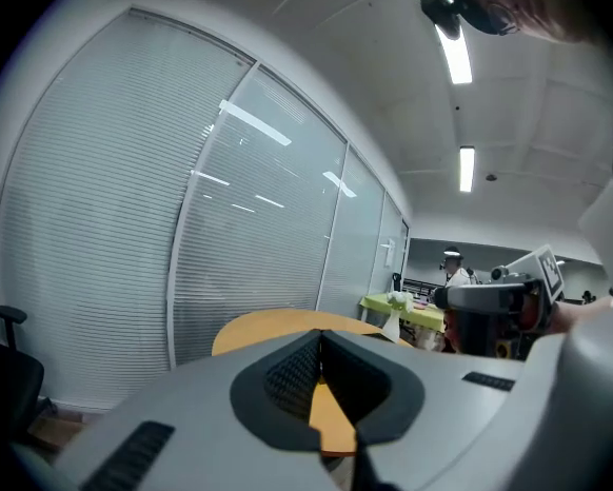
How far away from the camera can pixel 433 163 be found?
2723mm

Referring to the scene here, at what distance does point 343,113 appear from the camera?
1434 mm

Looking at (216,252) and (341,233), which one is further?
(341,233)

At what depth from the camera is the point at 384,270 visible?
8.317 feet

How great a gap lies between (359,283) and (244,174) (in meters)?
1.714

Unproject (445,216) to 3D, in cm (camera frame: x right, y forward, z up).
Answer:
(338.7, 312.7, 76.3)

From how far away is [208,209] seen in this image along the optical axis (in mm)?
756

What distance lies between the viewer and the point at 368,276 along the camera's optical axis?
205.5 centimetres

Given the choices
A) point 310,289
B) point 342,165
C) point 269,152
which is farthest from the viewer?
point 342,165

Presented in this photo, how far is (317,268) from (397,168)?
2.726m

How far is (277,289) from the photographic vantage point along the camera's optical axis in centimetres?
108.2

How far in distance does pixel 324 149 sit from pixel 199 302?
1.479 metres

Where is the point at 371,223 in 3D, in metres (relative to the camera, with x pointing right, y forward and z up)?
(0.849, 1.994, 0.291)

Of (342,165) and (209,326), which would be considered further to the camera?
(342,165)

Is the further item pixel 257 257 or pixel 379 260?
pixel 379 260

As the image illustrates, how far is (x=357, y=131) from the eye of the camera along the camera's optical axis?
1.638 meters

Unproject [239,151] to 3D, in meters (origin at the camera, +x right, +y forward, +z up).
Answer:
(-0.390, 0.826, 0.550)

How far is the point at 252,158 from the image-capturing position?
0.885 metres

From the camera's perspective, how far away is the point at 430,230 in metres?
3.354

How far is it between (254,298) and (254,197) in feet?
2.075

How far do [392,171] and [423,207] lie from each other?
190.6 cm

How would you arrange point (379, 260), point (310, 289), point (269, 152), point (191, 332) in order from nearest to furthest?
1. point (191, 332)
2. point (269, 152)
3. point (310, 289)
4. point (379, 260)

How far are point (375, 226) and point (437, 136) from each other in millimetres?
2163
